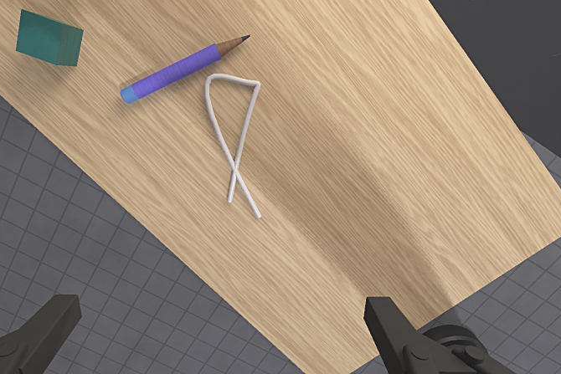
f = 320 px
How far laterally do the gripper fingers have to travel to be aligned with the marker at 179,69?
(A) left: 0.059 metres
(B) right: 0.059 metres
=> A
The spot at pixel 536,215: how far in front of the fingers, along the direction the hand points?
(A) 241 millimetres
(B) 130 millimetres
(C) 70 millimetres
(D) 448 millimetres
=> A
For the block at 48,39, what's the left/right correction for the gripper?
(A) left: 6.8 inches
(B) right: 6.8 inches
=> A
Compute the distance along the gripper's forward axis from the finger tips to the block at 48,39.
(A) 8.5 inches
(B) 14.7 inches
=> A
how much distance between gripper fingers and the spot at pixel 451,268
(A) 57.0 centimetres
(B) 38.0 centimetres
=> B
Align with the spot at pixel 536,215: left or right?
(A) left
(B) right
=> B
